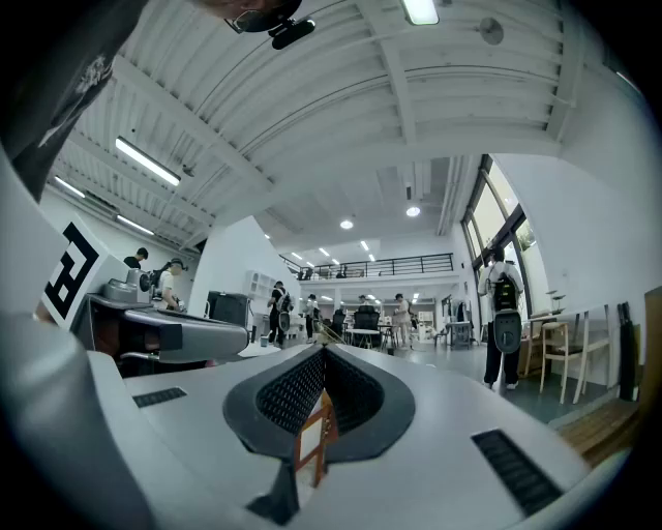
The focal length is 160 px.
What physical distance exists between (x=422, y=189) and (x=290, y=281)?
581.9cm

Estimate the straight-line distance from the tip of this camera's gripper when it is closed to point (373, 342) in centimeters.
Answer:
277.3

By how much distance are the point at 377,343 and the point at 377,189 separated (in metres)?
5.171

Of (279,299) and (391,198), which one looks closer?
(279,299)

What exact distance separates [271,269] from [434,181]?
6103 millimetres

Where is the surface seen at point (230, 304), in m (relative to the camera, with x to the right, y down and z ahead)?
(-1.765, 0.684, 2.494)

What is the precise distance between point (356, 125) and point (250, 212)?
2.018 metres

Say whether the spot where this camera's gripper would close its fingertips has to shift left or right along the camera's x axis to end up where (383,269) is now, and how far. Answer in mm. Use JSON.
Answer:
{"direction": "right", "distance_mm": 2460}

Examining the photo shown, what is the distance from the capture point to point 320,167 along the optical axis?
1.669 meters

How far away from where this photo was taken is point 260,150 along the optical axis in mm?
1557

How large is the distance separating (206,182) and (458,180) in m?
6.132

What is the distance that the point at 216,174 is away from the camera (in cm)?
185.0

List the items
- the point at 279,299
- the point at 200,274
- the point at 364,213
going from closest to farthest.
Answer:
the point at 200,274 → the point at 279,299 → the point at 364,213

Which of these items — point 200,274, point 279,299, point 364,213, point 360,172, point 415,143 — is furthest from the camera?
point 364,213

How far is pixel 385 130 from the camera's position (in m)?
1.272

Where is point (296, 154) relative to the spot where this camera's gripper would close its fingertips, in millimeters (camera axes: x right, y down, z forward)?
(-383, -1401, 1523)

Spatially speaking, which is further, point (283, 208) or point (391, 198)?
point (283, 208)

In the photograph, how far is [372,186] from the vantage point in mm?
5263

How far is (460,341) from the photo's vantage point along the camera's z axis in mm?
3620

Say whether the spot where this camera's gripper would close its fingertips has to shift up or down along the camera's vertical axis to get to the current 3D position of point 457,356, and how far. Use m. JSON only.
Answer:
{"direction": "down", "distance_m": 1.939}

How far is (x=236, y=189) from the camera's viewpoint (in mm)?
2183

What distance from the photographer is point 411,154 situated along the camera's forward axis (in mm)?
1264

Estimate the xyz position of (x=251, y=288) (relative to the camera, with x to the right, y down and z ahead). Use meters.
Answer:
(-2.085, 0.586, 3.977)

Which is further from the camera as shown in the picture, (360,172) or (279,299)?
(279,299)

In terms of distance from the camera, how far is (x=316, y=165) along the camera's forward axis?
170.3 cm

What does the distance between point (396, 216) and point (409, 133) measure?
5.904 metres

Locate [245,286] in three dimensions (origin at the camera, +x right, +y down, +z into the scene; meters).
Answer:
(-2.217, 0.522, 3.877)
